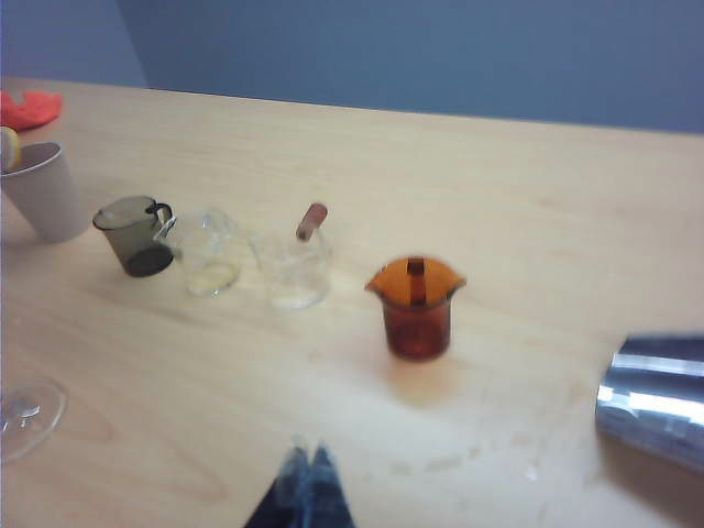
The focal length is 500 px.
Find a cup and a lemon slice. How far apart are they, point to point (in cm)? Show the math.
Cup: pixel (40, 187), depth ≈ 51.7 cm
Lemon slice: pixel (11, 154), depth ≈ 52.8 cm
Gap across the image ≈ 5.3 cm
Depth gap = 52.8 - 51.7 = 1.1 cm
Distance = √(gap across the image² + depth gap²) = √(5.3² + 1.1²) = 5.4 cm
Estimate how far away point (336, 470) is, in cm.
31.2
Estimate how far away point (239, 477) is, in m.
0.32
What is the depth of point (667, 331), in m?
0.37
